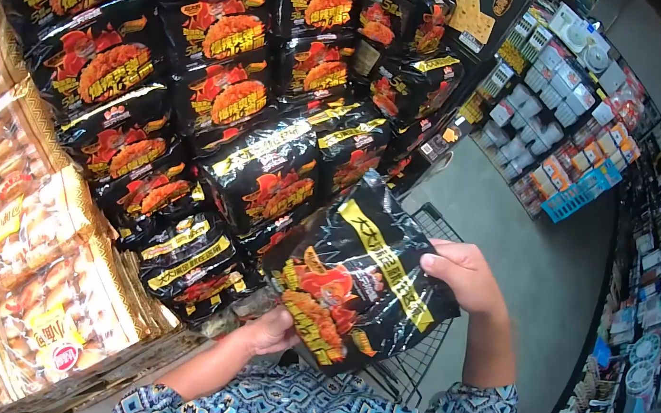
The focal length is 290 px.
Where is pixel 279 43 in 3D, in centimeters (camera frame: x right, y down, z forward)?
(-9.0, -30.8, 48.5)

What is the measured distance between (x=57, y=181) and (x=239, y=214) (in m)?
0.35

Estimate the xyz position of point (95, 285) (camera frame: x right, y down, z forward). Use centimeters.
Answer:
(-36.8, 12.5, 34.0)

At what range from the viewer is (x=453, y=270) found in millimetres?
313

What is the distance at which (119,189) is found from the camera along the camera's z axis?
0.44 m

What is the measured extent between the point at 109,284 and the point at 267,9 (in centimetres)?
53.7

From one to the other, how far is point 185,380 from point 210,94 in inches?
19.27

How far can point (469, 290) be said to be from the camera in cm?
30.3

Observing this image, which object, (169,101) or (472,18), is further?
(472,18)

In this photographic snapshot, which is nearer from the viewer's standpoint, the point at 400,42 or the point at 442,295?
the point at 442,295

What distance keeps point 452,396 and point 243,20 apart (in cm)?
72.2

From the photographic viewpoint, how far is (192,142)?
49.7 cm

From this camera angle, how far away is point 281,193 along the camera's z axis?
0.54 metres

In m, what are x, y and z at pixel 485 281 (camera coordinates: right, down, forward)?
(0.184, 0.086, 0.304)

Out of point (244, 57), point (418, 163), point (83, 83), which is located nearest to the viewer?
point (83, 83)

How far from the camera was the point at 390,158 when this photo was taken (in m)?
0.72

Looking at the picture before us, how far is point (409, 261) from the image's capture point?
33.9cm

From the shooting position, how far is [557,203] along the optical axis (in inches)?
76.57

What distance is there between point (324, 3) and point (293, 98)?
0.22 metres

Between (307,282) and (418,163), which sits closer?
(307,282)

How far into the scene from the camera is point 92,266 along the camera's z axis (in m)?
0.35

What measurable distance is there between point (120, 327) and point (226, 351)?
0.17 meters

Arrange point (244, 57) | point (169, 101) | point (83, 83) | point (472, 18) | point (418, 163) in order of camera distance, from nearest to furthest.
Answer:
point (83, 83)
point (169, 101)
point (244, 57)
point (472, 18)
point (418, 163)
